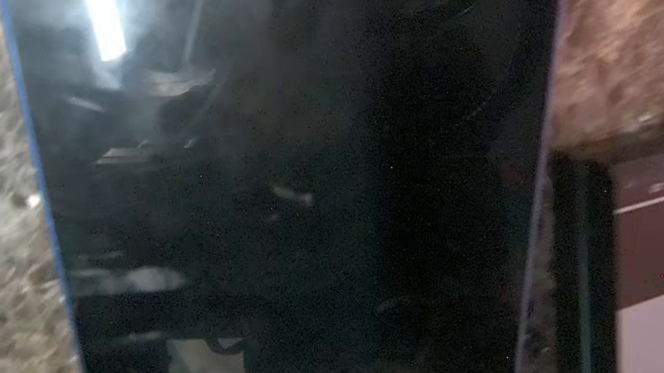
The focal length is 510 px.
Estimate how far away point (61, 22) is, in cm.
6.2
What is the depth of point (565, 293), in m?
0.186
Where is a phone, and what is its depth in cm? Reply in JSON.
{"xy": [282, 53], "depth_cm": 6.4}
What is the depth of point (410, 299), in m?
0.077
